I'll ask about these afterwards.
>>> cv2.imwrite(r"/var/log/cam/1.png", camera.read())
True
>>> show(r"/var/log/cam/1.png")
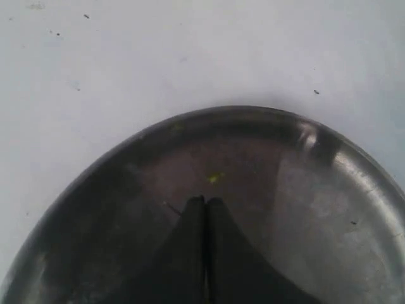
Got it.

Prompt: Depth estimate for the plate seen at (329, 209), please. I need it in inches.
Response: 7.9

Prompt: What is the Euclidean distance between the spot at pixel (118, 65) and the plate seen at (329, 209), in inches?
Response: 6.4

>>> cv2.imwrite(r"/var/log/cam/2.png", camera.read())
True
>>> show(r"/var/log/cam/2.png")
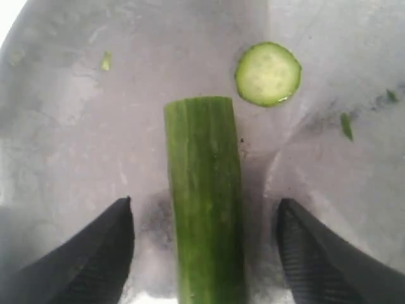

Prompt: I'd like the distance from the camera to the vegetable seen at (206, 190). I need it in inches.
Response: 4.3

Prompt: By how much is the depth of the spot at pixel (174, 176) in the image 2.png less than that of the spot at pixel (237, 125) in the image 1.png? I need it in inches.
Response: 3.3

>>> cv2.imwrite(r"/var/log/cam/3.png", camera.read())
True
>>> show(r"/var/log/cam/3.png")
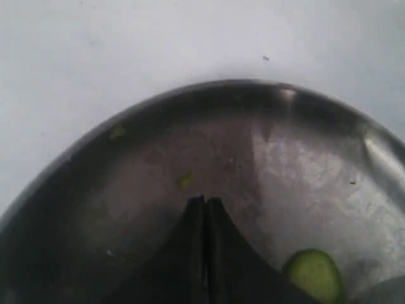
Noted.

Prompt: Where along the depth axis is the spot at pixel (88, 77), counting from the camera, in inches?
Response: 5.9

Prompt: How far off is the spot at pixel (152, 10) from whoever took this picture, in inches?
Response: 7.0

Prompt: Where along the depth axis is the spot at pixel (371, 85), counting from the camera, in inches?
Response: 8.6

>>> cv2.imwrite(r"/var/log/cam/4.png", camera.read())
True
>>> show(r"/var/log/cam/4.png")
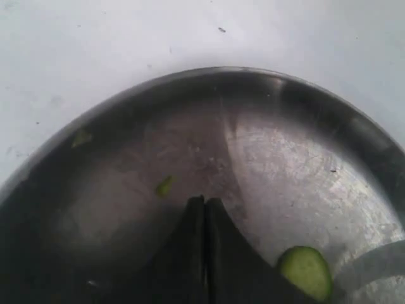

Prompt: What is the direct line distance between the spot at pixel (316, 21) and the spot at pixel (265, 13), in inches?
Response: 1.8

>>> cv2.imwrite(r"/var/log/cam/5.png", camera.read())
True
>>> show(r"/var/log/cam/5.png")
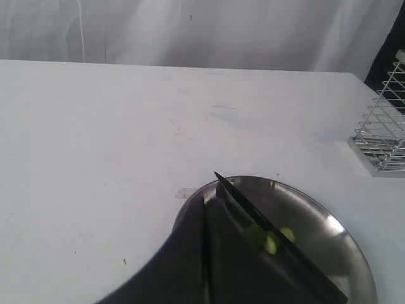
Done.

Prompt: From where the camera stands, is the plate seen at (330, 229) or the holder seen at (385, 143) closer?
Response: plate

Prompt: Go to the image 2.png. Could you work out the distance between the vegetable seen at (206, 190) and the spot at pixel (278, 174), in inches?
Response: 1.5

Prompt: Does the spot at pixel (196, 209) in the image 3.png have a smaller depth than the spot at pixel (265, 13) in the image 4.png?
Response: Yes.

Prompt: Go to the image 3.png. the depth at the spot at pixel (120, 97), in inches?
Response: 5.9

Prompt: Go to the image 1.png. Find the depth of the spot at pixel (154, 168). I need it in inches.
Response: 7.0

